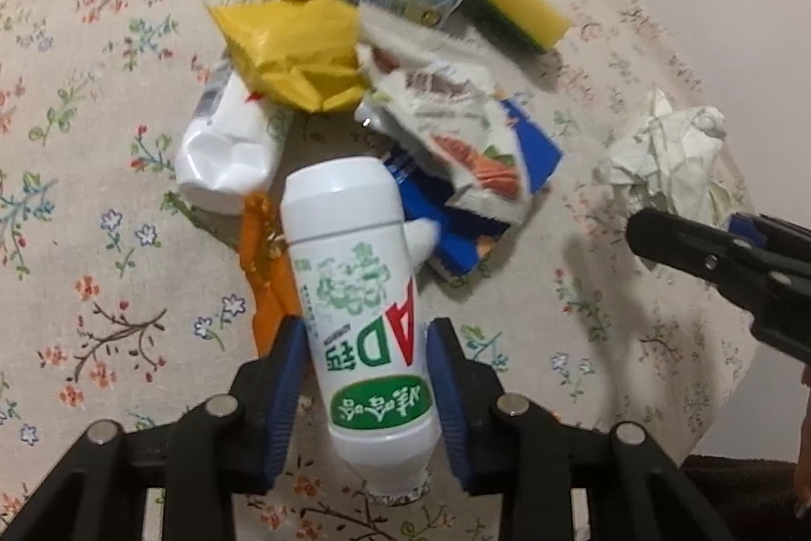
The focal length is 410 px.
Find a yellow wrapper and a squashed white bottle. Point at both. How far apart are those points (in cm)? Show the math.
Yellow wrapper: at (293, 51), depth ~ 14.1 cm
Squashed white bottle: at (227, 144), depth ~ 13.7 cm
Difference across the image ~ 4.3 cm
Depth difference = 14.1 - 13.7 = 0.4 cm
Straight-line distance = sqrt(difference across the image**2 + depth difference**2) = sqrt(4.3**2 + 0.4**2) = 4.3 cm
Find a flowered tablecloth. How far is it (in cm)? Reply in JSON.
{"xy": [51, 210], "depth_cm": 13.7}
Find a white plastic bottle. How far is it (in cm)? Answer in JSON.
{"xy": [361, 301], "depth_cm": 10.7}
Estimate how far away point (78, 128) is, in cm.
15.1
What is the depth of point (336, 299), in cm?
10.8
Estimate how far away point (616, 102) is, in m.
0.270
